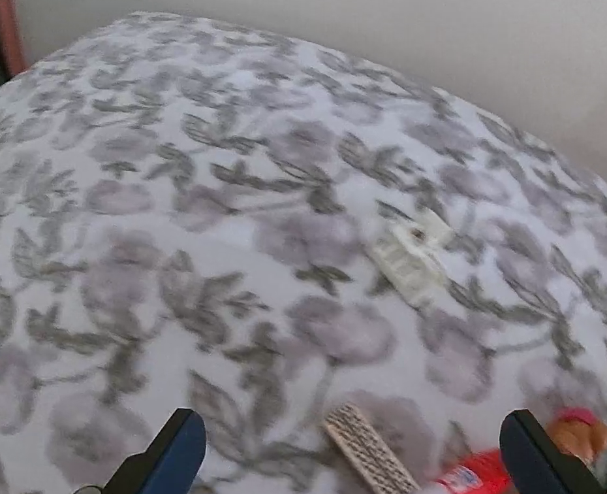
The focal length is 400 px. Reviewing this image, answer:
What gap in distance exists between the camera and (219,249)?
270mm

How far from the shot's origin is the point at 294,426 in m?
0.201

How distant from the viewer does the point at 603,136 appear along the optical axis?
0.362 meters

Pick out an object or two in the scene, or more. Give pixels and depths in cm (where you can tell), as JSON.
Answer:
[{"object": "patterned strip", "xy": [372, 464], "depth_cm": 17.5}, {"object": "toy dog", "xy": [581, 438], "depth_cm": 16.0}, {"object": "white clip", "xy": [411, 261]}, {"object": "red tube", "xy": [473, 487], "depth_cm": 15.4}]

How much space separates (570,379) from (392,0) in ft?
1.471

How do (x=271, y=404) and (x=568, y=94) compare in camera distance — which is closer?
(x=271, y=404)

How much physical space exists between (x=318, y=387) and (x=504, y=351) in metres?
0.124

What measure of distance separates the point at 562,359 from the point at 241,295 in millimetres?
222

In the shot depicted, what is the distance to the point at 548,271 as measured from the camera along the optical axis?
0.884 ft

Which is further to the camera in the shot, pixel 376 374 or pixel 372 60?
pixel 372 60

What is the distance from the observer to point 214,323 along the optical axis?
23.7cm

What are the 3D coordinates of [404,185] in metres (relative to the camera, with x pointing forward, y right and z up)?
(0.318, 0.081, 0.052)

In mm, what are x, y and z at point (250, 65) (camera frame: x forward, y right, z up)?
(442, -67, 217)

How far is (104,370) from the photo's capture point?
21.5 cm

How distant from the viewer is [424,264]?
234mm

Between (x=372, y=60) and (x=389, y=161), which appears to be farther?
(x=372, y=60)

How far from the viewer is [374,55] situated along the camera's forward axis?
0.477m

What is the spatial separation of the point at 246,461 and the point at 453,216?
23.1 centimetres
